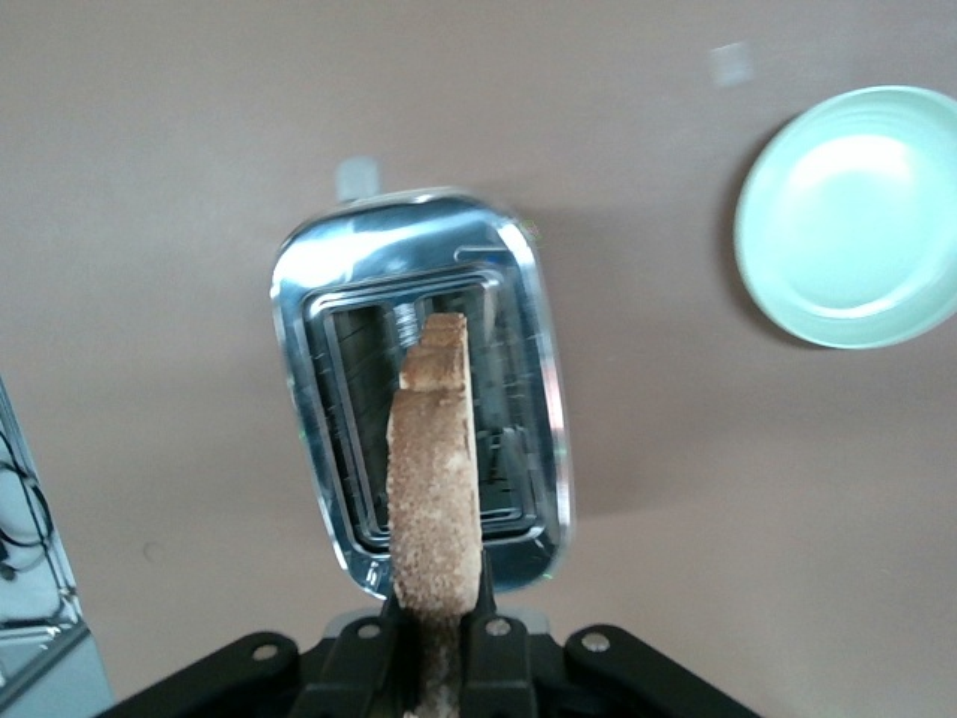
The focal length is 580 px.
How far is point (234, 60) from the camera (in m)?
0.469
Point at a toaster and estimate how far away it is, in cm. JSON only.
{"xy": [359, 258], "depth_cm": 31.7}
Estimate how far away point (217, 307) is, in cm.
51.6
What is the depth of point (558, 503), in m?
0.349
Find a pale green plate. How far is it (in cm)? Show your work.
Position in the image: (853, 217)
Endpoints: (844, 93), (844, 349)
Size in pixels = 349 - 93 = 256 px
Actual size ≈ 19.7 cm
Distance = focal length × actual size / size in pixels = 580 × 19.7 / 256 = 44.6 cm
